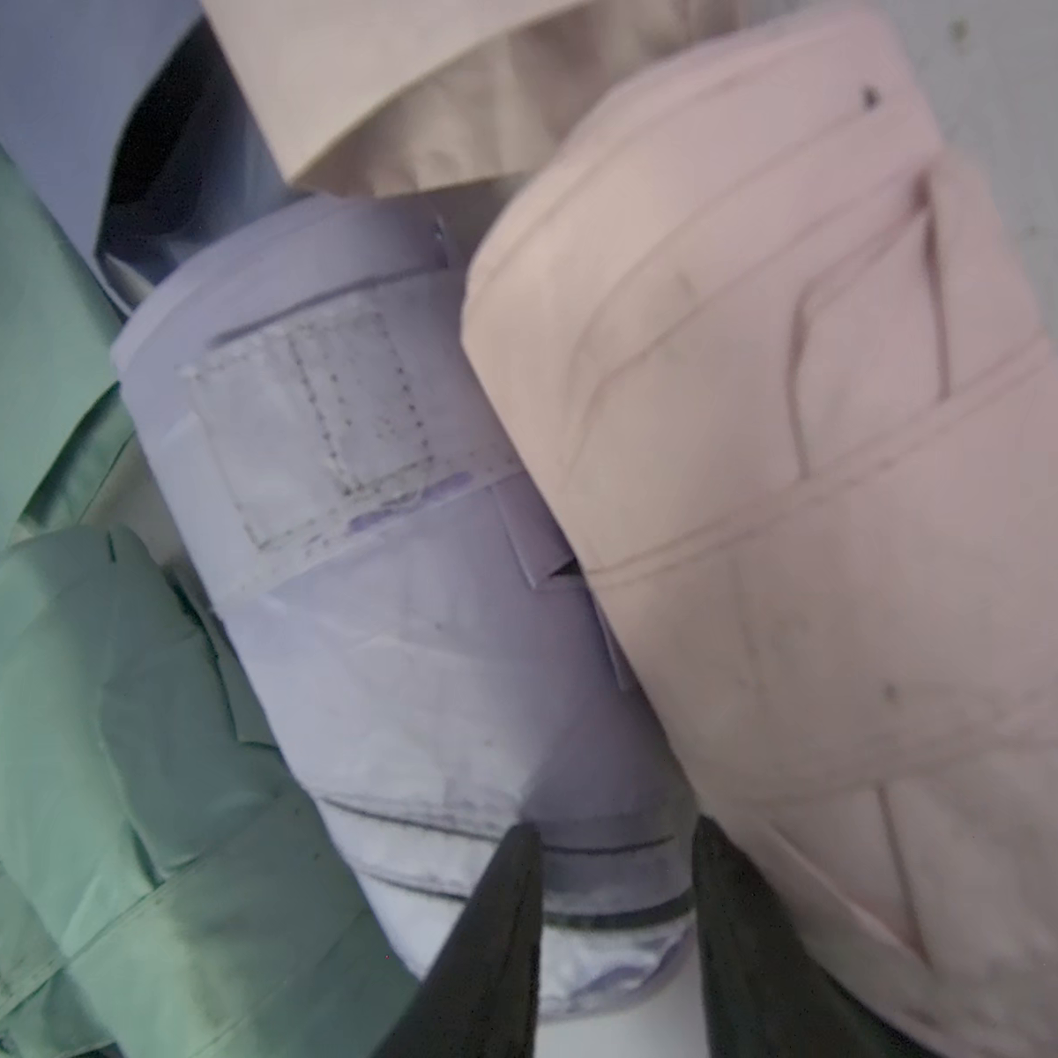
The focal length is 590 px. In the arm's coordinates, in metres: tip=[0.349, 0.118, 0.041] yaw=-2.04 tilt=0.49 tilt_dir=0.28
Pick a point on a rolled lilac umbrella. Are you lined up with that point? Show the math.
Rolled lilac umbrella: pixel (400, 594)
Where the gripper would land: (621, 852)
Error right in the picture ≈ -0.033 m
Error up in the picture ≈ 0.039 m
Picture right, in the arm's axes = (cos(yaw), sin(yaw)) = (cos(-2.04), sin(-2.04)) = (-0.452, -0.892)
Picture up, in the arm's axes = (-sin(yaw), cos(yaw)) = (0.892, -0.452)
Move = error right × picture right + error up × picture up = -0.033 × (-0.452, -0.892) + 0.039 × (0.892, -0.452) = (0.050, 0.012) m
Target = tip + move = (0.349, 0.118) + (0.050, 0.012) = (0.399, 0.130) m
Distance to move = √(0.050² + 0.012²) = 0.051 m
Lined up (within 0.02 m)? 0.051 ≥ 0.02, so no
